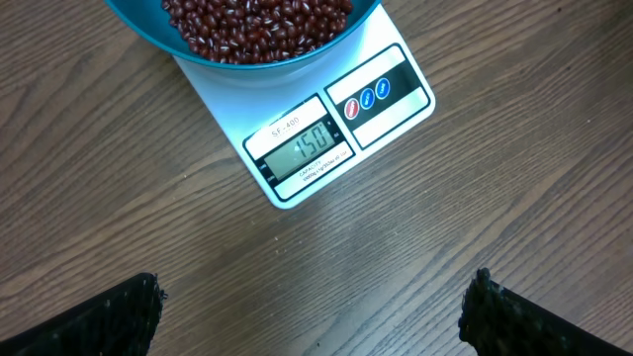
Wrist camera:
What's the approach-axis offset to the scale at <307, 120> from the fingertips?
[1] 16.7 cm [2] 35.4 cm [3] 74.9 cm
[1]
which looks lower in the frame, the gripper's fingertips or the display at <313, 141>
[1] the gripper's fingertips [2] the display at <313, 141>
[1]
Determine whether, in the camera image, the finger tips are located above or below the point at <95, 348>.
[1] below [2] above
[2]
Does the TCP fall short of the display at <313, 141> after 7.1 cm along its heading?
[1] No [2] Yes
[2]
